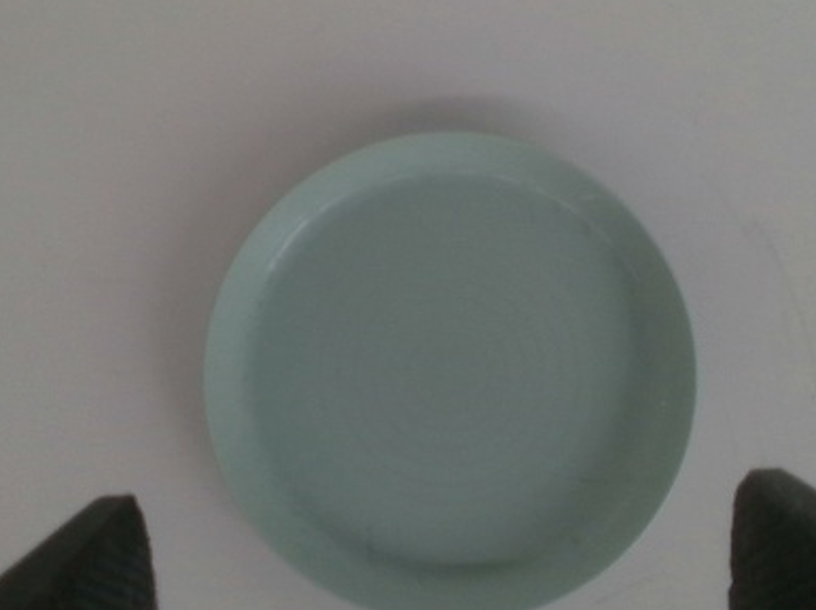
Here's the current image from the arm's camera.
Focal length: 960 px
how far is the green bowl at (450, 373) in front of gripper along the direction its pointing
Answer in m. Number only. 0.242
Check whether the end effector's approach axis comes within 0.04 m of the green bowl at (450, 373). no
